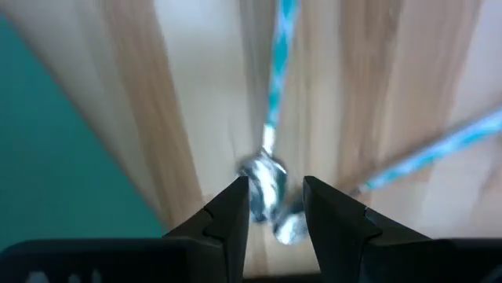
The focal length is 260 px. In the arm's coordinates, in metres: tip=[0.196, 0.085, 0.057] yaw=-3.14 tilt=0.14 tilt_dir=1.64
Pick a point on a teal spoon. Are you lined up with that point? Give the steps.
Teal spoon: at (271, 158)
Going straight down, the gripper lands at: (268, 127)
Offset right in the image ≈ 0.002 m
Offset up in the image ≈ -0.024 m
Image right, in the arm's axes = (cos(yaw), sin(yaw)) = (cos(-3.14), sin(-3.14)) = (-1.000, -0.002)
Image up, in the arm's axes = (-sin(yaw), cos(yaw)) = (0.002, -1.000)
Move = offset right × image right + offset up × image up = 0.002 × (-1.000, -0.002) + (-0.024) × (0.002, -1.000) = (-0.002, 0.024) m
Goal = tip + move = (0.196, 0.085) + (-0.002, 0.024) = (0.194, 0.109) m
Length of the move = √((-0.002)² + 0.024²) = 0.024 m
Lined up (within 0.02 m)? 0.024 ≥ 0.02, so no
